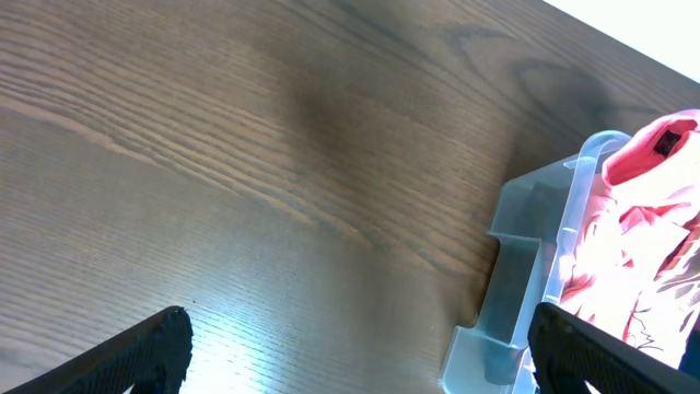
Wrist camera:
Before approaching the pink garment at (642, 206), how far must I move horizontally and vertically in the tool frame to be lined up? Right 207mm, down 43mm
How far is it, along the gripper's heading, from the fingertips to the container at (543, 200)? Approx. 217mm
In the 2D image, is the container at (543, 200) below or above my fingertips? Above
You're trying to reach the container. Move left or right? Right
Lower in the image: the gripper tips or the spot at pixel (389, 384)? The spot at pixel (389, 384)
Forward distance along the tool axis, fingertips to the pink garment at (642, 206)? Approx. 151mm
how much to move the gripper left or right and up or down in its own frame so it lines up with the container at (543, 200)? Right 174mm, down 72mm
